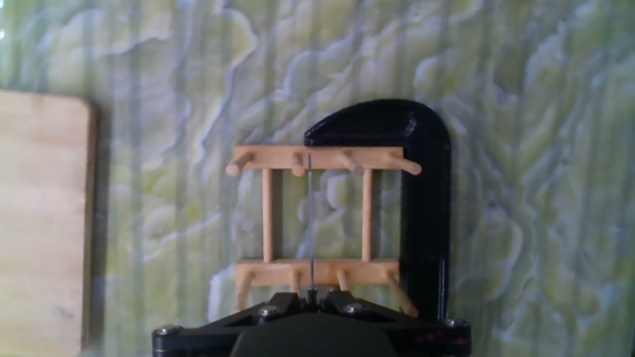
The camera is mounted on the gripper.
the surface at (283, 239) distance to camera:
43.1 centimeters
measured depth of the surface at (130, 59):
39.9 centimeters
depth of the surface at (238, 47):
40.4 centimeters
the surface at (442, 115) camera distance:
42.7 centimeters
